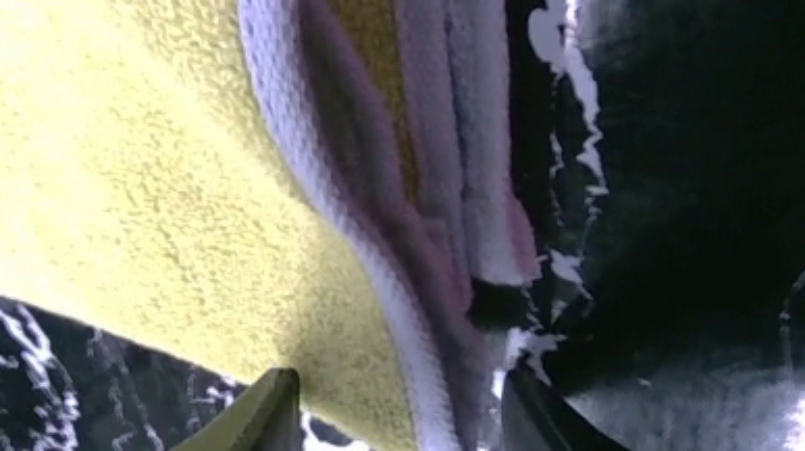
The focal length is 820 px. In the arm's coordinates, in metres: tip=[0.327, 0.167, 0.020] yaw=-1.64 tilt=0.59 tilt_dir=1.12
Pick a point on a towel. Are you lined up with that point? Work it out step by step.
Towel: pixel (9, 46)
Spot straight below the gripper: (400, 387)
Error right in the image ≈ -0.074 m
Error up in the image ≈ 0.053 m
Image right, in the arm's axes = (cos(yaw), sin(yaw)) = (cos(-1.64), sin(-1.64)) = (-0.069, -0.998)
Image up, in the arm's axes = (-sin(yaw), cos(yaw)) = (0.998, -0.069)
Move = error right × image right + error up × image up = -0.074 × (-0.069, -0.998) + 0.053 × (0.998, -0.069) = (0.058, 0.070) m
New position = tip + move = (0.327, 0.167) + (0.058, 0.070) = (0.385, 0.237) m
Distance to move = √(0.058² + 0.070²) = 0.091 m
Lined up (within 0.02 m)? 0.091 ≥ 0.02, so no
